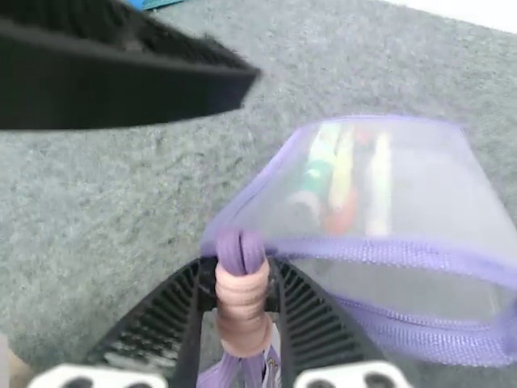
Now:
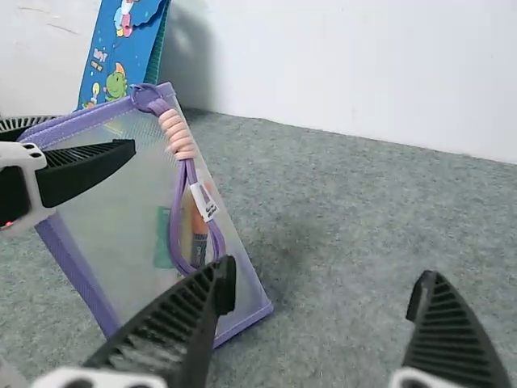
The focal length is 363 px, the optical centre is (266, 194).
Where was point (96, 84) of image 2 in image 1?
out of view
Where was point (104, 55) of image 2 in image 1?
out of view
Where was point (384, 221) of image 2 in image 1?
[484, 142]
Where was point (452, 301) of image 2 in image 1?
on the gripper
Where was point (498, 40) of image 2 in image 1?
out of view
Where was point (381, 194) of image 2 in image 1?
[484, 103]
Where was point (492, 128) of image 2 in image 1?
out of view
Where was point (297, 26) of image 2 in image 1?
out of view
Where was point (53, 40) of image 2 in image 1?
out of view
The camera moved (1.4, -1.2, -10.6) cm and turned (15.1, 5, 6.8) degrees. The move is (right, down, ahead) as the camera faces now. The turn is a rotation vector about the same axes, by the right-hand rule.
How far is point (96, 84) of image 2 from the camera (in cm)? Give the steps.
Match in image 1: out of view, so can't triangulate
Estimated depth ≈ 65.5 cm
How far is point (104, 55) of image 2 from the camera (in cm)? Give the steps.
Match in image 1: out of view, so can't triangulate
Estimated depth ≈ 63.6 cm
